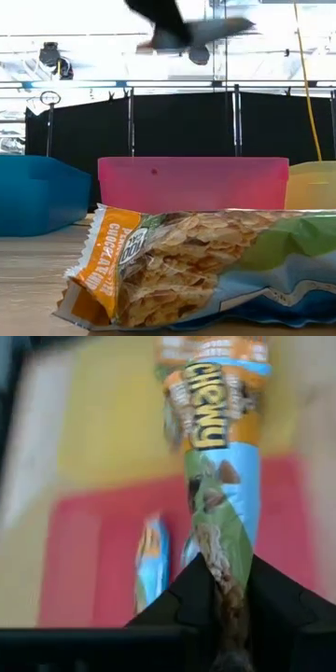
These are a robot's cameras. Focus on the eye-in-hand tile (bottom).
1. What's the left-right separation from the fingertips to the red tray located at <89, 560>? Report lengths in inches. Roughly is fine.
left 5 inches
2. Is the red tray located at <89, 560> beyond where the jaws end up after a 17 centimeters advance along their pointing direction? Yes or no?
yes
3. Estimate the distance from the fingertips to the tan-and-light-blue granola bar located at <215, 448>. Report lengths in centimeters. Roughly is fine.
roughly 4 centimeters
